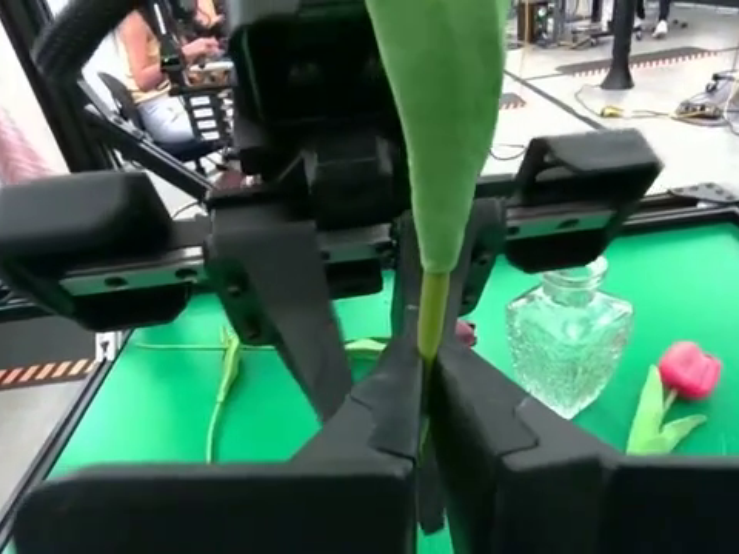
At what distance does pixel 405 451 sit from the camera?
60 mm

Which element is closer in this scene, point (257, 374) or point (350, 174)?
point (350, 174)

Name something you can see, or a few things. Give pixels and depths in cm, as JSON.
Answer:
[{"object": "leaf", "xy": [441, 125], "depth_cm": 7.3}]

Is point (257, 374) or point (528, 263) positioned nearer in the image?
point (528, 263)

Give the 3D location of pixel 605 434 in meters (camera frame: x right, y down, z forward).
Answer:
(0.175, 0.117, 0.367)

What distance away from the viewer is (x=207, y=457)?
0.39 meters

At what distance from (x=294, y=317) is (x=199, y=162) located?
7.289 feet

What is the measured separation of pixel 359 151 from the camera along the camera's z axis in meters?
0.14

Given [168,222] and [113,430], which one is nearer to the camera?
[168,222]

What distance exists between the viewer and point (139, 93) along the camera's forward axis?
2104 mm

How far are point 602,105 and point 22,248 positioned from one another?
13.315ft

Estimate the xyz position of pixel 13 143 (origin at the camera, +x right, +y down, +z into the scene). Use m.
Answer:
(-1.883, -0.704, 2.622)

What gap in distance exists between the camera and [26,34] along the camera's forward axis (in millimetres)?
464

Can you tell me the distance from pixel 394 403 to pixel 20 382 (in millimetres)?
2258

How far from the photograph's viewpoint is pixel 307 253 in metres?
0.13

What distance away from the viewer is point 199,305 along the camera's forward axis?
1.934ft

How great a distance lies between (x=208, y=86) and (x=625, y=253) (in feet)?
5.49

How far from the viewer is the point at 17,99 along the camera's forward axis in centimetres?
275.2
